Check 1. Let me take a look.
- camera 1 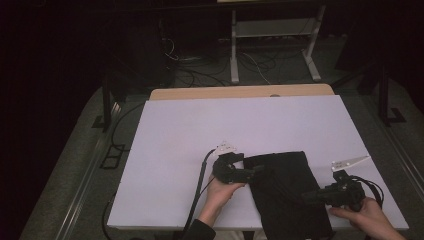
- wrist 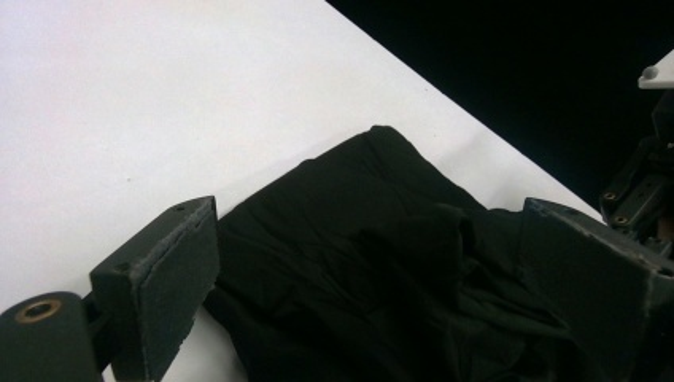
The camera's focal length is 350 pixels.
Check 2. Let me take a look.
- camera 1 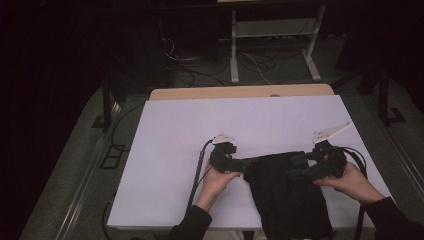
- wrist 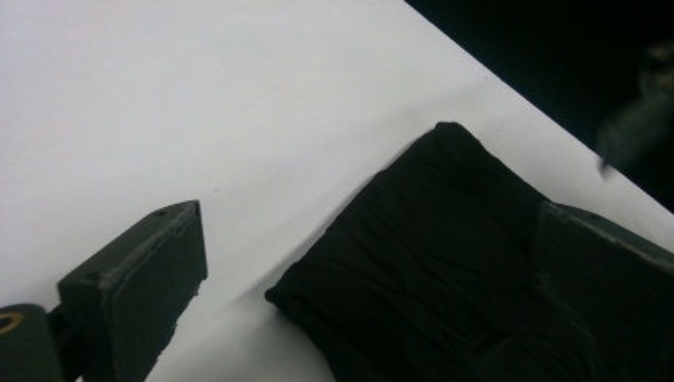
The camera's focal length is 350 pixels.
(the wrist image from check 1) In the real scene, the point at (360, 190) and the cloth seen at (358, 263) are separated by 5 centimeters, point to point.
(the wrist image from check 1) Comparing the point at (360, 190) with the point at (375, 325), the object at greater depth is the point at (360, 190).
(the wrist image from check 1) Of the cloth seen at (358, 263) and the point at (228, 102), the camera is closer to the cloth seen at (358, 263).
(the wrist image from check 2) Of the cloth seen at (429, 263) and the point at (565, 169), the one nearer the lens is the cloth seen at (429, 263).
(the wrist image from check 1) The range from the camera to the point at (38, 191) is 14 centimeters.
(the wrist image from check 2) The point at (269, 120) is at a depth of 21 centimeters.
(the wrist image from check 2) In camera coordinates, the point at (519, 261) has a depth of 21 centimeters.
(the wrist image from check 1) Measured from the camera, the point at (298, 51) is 34 centimeters away.
